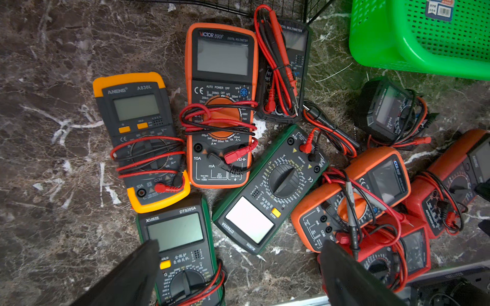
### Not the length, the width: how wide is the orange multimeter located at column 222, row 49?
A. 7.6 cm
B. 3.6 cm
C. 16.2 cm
A.

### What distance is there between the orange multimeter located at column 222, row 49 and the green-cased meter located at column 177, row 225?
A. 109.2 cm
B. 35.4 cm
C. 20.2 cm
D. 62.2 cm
C.

